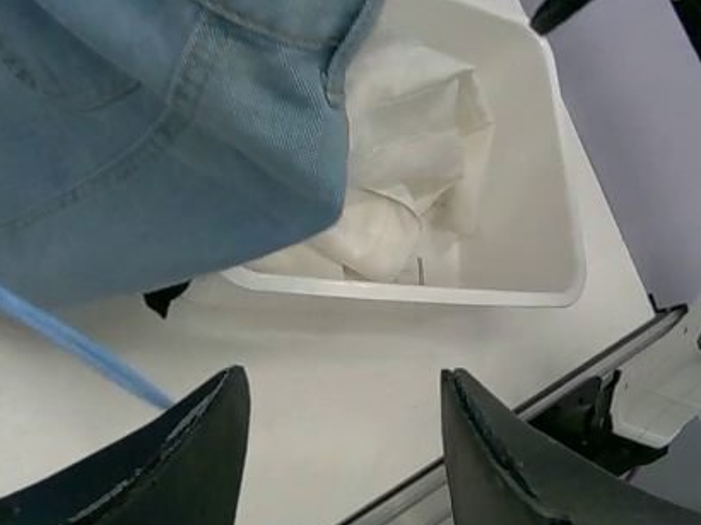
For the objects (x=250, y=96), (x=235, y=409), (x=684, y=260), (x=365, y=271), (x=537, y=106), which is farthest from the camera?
(x=684, y=260)

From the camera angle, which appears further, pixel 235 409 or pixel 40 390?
pixel 40 390

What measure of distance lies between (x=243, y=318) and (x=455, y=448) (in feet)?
1.575

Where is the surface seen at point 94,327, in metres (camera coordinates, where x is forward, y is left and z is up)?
(0.527, 0.199, -0.051)

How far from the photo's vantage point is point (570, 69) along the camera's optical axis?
92.6cm

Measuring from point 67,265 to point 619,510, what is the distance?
13.32 inches

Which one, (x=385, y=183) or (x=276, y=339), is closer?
(x=385, y=183)

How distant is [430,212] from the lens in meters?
0.664

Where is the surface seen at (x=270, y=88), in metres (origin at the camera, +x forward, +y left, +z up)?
(0.220, 0.025, 0.056)

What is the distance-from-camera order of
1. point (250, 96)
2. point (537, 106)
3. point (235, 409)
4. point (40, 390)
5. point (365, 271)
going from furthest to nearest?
1. point (537, 106)
2. point (365, 271)
3. point (40, 390)
4. point (250, 96)
5. point (235, 409)

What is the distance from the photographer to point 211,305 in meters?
0.579

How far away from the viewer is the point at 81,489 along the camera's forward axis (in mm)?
82

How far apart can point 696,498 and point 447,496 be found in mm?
418

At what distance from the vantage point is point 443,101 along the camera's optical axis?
0.539m

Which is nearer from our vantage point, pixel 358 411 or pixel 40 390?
pixel 40 390

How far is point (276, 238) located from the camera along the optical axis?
0.888ft

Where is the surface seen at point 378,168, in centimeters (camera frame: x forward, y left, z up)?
(51.4, -2.2, 7.0)

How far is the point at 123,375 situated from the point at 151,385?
23 mm

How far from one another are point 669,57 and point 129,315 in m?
0.690

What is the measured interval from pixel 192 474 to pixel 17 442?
1.462 feet

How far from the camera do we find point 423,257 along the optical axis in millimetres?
673

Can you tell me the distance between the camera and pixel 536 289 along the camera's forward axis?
0.608 m

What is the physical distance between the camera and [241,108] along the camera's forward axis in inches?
8.78
